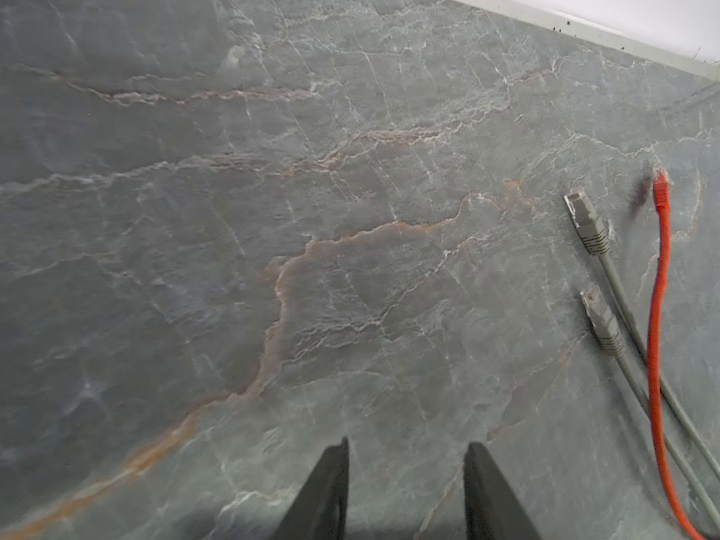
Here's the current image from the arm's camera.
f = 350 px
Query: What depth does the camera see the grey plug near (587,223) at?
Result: 20.5 centimeters
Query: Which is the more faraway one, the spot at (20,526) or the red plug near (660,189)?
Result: the red plug near (660,189)
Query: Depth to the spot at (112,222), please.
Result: 12.3 centimeters
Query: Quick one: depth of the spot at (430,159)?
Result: 17.5 centimeters
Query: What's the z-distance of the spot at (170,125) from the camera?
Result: 13.4 centimeters
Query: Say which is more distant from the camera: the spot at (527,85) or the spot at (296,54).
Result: the spot at (527,85)
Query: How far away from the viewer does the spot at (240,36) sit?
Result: 14.8 centimeters
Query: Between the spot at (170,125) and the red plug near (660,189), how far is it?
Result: 31.4 centimeters
